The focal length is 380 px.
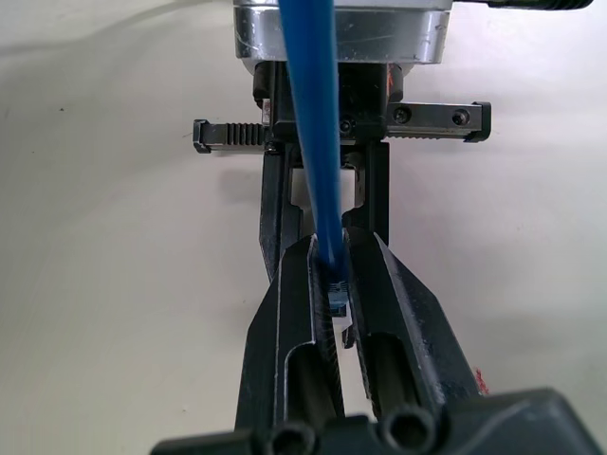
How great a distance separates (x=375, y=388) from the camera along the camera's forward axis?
2.46 inches

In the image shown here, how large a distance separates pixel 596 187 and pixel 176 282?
0.20m

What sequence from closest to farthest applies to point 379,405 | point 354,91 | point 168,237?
point 379,405
point 354,91
point 168,237

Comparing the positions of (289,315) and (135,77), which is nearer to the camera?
(289,315)

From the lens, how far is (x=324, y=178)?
65 millimetres

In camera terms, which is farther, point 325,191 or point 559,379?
point 559,379

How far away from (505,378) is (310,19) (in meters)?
0.16

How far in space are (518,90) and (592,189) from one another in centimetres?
6.1

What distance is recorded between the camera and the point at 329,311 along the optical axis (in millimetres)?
77

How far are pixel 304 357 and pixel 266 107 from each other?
0.320ft

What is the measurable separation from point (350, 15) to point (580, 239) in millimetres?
155

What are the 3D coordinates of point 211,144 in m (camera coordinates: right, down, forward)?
(-0.037, -0.035, 0.156)

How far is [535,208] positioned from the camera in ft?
0.57

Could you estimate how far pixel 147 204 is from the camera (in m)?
0.18

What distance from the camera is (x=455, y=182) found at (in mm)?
172

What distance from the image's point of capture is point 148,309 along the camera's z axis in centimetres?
16.2

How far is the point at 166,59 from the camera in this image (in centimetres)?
20.4

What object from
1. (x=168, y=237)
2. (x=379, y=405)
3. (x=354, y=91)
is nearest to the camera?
(x=379, y=405)

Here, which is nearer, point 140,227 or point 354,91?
point 354,91

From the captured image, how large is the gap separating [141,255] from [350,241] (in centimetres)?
11.9

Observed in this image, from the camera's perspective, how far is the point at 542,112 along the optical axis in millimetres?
189

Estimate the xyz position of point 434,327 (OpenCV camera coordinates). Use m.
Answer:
(0.023, 0.017, 0.064)

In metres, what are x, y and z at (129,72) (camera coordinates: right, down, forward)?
(-0.092, -0.085, 0.202)
